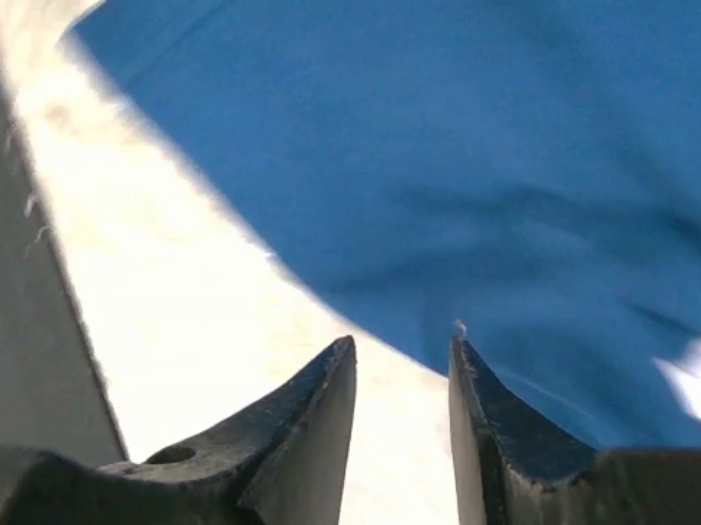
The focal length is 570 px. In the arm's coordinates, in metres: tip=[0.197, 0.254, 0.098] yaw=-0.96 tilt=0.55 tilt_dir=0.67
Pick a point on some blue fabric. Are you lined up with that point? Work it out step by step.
Blue fabric: at (581, 147)
Spot straight below the gripper: (416, 267)
Gap right in the picture ≈ 0.060 m
Gap up in the picture ≈ 0.046 m
Picture right, in the arm's axes = (cos(yaw), sin(yaw)) = (cos(-0.96), sin(-0.96)) = (0.574, -0.819)
Picture up, in the arm's axes = (-sin(yaw), cos(yaw)) = (0.819, 0.574)
Move = gap right * picture right + gap up * picture up = 0.060 * (0.574, -0.819) + 0.046 * (0.819, 0.574) = (0.072, -0.023) m
Goal = tip + move = (0.197, 0.254) + (0.072, -0.023) = (0.269, 0.231) m
Length of the move = sqrt(0.072^2 + (-0.023)^2) = 0.076 m
Lined up (within 0.02 m)? 0.076 >= 0.02, so no
